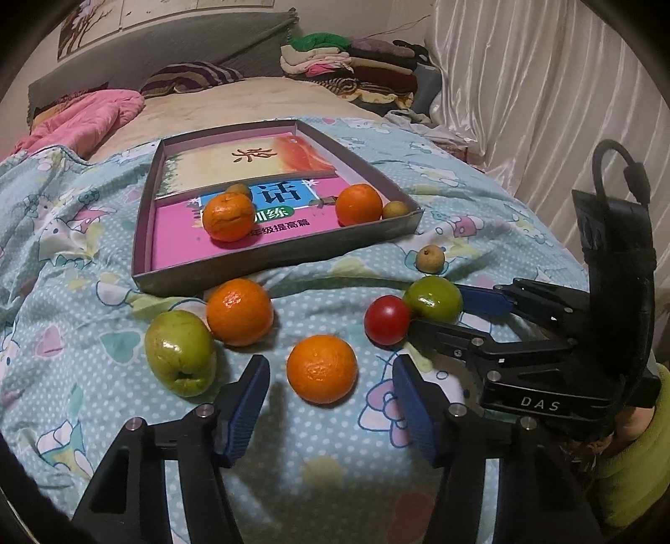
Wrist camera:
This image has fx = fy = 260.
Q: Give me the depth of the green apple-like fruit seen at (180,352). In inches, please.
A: 4.1 inches
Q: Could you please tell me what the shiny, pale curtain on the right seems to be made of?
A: Satin-like fabric
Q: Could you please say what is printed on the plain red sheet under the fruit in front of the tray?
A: The sheet is light blue and patterned, not plain red.
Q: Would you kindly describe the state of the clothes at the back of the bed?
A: They are folded and stacked in piles.
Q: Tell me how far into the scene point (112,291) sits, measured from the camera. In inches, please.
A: 4.7 inches
